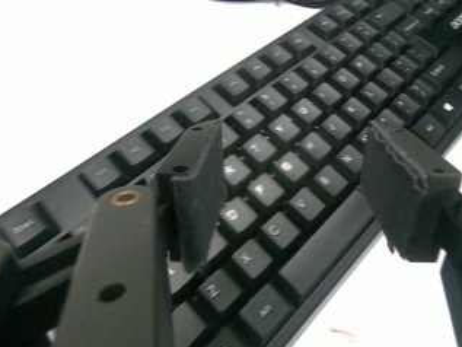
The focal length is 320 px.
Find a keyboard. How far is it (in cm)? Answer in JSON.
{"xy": [369, 63], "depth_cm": 20.4}
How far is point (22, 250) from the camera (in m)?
0.132
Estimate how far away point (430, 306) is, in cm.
15.8
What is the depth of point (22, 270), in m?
0.065
